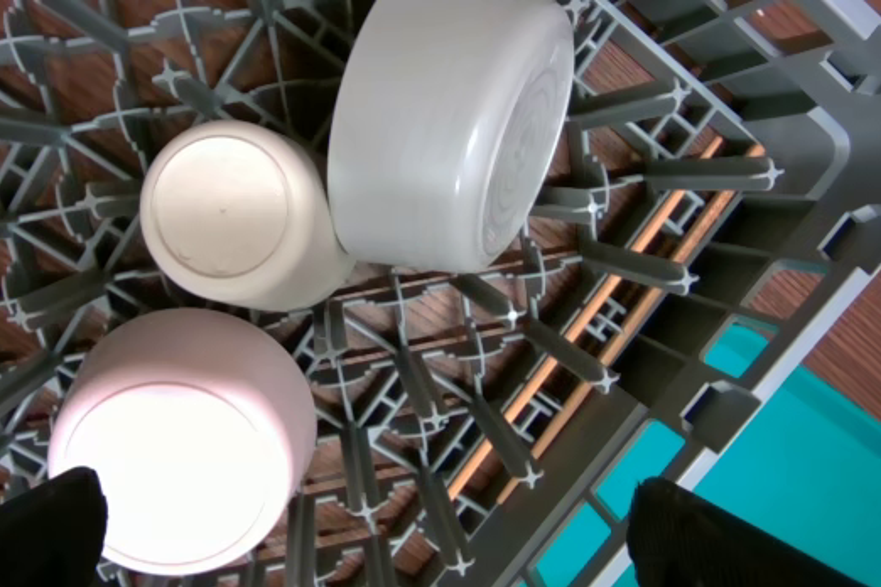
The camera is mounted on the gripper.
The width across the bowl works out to 9.8 cm.
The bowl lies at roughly 21.4 cm from the camera.
